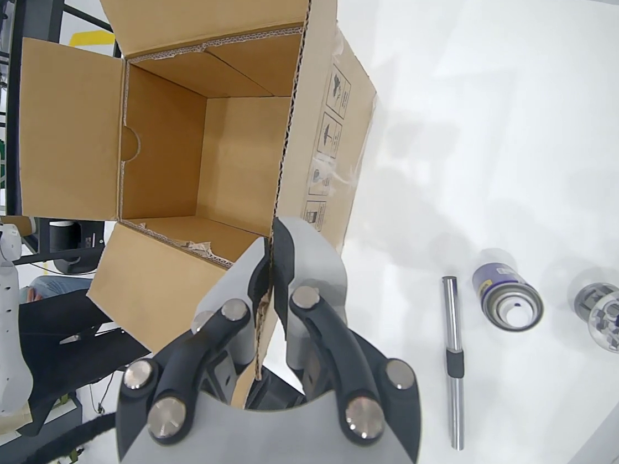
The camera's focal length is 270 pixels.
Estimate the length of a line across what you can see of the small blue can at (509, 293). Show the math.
Real size ≈ 4.4 cm
Edge pixels: (486, 316), (524, 279)
Size in pixels = sqrt((524 - 486)^2 + (316 - 279)^2) = 53 px
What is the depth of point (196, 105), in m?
0.452
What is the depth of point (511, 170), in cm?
26.9
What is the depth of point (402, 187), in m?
0.332
